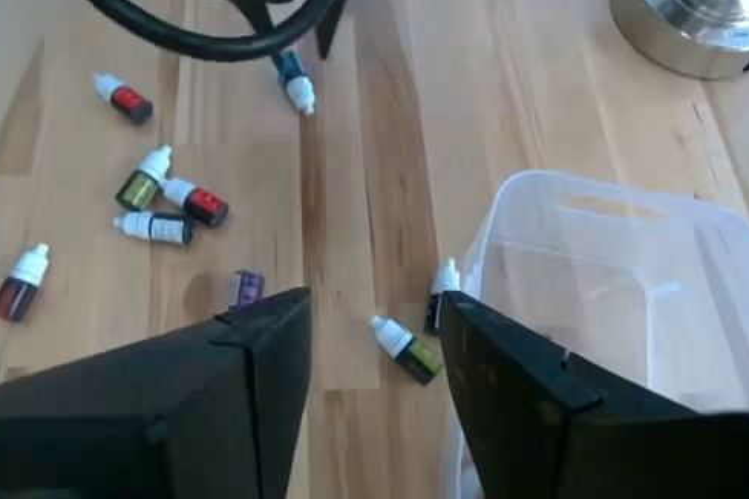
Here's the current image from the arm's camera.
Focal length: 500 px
1. Would the gripper have to move left or right to meet the stray bottle seen at (409, 352)?
right
2. Would the gripper have to move left or right to meet the white cap seen at (31, 267)?
left
3. fingertips to the white cap seen at (31, 267), forward component along the tool axis only?
approximately 17.0 centimeters
4. Is the stray bottle seen at (409, 352) still farther away than 30 centimeters along the line the tool tip is pointing? (yes/no)
no
